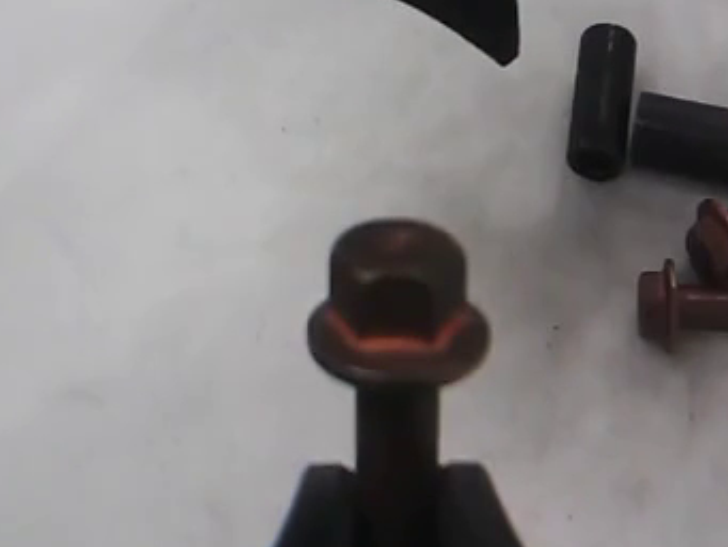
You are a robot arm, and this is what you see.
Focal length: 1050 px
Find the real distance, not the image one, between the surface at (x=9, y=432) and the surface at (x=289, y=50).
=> 5.2 in
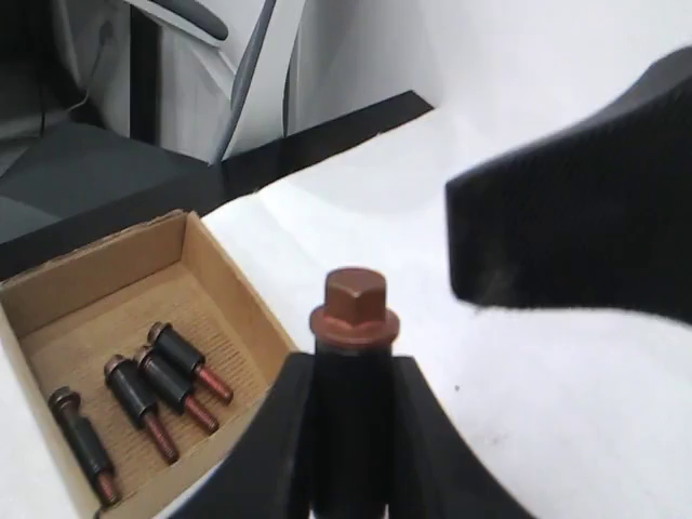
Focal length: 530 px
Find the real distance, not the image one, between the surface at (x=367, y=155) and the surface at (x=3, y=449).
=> 17.3 in
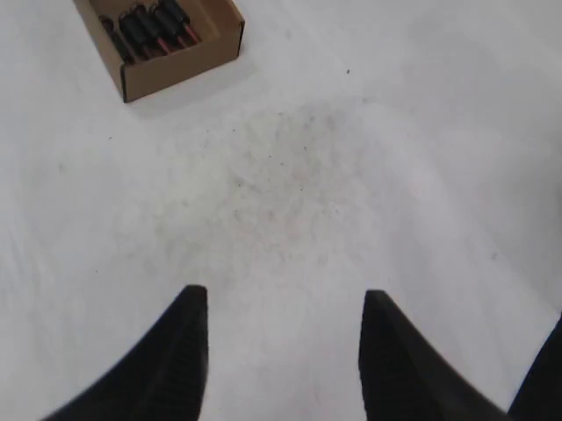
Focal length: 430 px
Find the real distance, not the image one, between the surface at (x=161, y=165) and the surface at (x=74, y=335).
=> 6.3 in
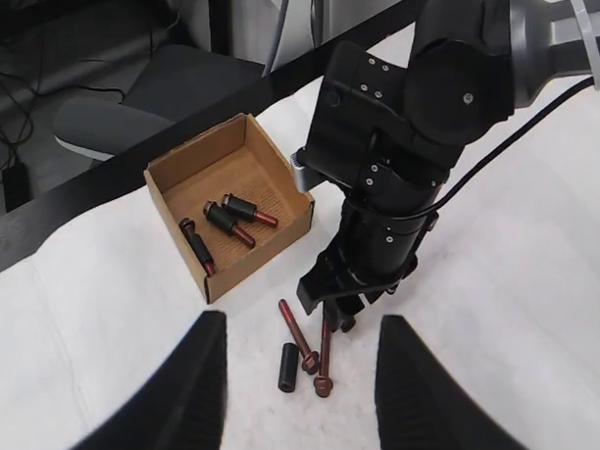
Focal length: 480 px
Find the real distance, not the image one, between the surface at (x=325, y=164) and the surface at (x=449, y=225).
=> 11.2 in
